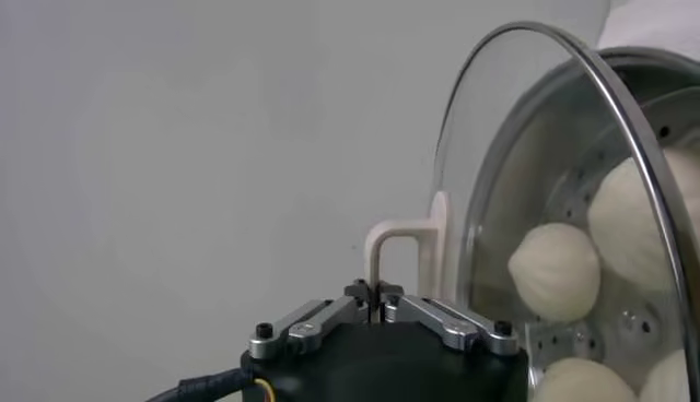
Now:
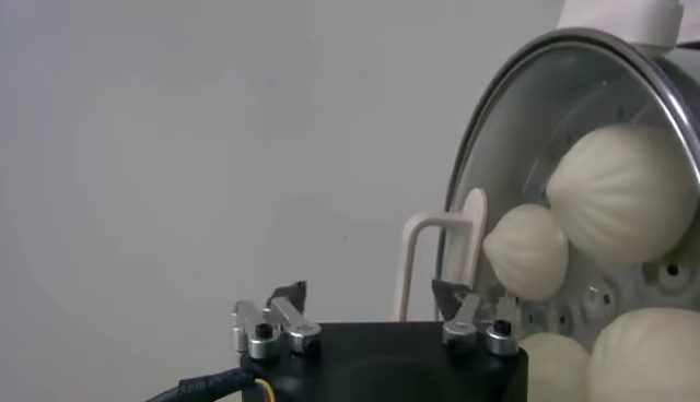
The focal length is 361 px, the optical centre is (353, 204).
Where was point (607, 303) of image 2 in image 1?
[646, 331]
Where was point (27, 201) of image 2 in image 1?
[31, 203]
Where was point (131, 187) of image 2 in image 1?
[138, 191]
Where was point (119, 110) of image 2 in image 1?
[128, 113]
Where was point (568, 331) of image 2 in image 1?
[599, 357]
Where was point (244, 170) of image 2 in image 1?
[254, 177]
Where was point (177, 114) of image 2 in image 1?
[188, 118]
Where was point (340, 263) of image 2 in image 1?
[349, 273]
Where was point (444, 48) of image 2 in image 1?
[461, 59]
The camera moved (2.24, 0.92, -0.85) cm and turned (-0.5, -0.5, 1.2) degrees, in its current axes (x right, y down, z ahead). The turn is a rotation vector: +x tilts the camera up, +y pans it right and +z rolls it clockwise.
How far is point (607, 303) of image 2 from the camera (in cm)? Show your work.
Same point in image 1: (646, 331)
Lens distortion: small
Without the rotation = (646, 331) rotated by (0.5, 0.5, -1.2) degrees = (653, 322)
Disparity in x = 653 - 607 = 46 px
Pixels from centre = 653 - 353 = 300 px
Depth = (focal length * move right - pixels from centre * move ahead) / disparity = (361 * 2.24 - 300 * (-0.85)) / 46 = (808.64 - (-255)) / 46 = 1063.64 / 46 = 23.1 cm
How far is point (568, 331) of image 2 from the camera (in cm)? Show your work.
Same point in image 1: (599, 357)
Lens distortion: small
Without the rotation = (599, 357) rotated by (0.5, 0.5, -1.2) degrees = (606, 349)
Disparity in x = 606 - 568 = 38 px
Pixels from centre = 606 - 353 = 253 px
Depth = (focal length * move right - pixels from centre * move ahead) / disparity = (361 * 2.24 - 253 * (-0.85)) / 38 = (808.64 - (-215.05)) / 38 = 1023.69 / 38 = 26.9 cm
